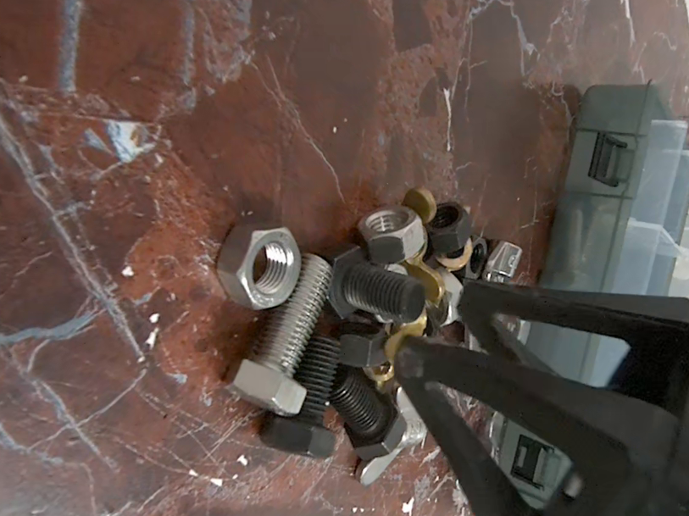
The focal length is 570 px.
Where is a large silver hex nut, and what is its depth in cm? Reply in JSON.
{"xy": [258, 262], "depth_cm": 18.7}
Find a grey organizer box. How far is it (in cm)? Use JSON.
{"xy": [630, 170], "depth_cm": 36.2}
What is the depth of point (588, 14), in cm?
37.2
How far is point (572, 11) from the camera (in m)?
0.353
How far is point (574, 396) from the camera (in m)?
0.145
